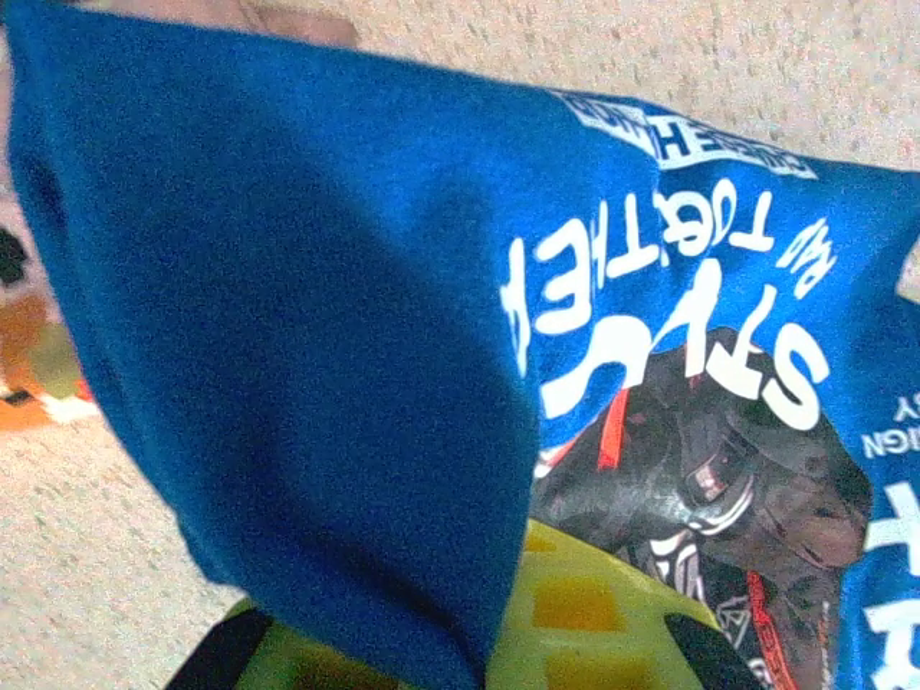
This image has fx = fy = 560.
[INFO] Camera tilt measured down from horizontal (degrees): 77
